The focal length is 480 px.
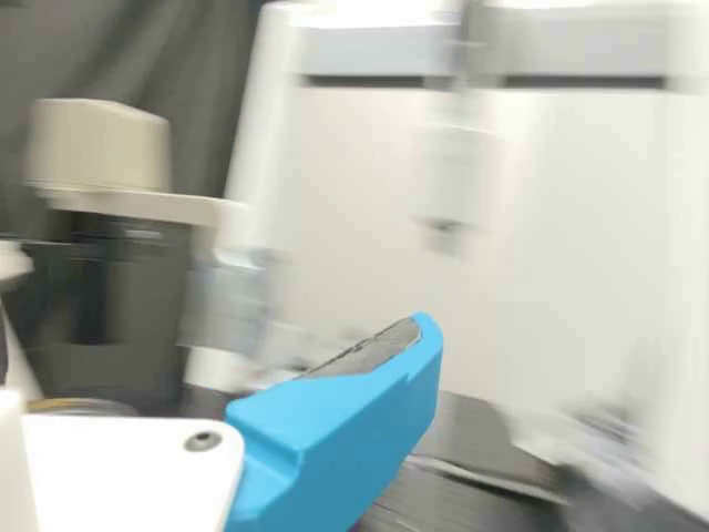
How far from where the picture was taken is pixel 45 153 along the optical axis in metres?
0.381

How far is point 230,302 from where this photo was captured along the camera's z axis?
12.80 inches

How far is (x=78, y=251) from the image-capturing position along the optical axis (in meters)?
0.403

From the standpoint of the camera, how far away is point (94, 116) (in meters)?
0.366

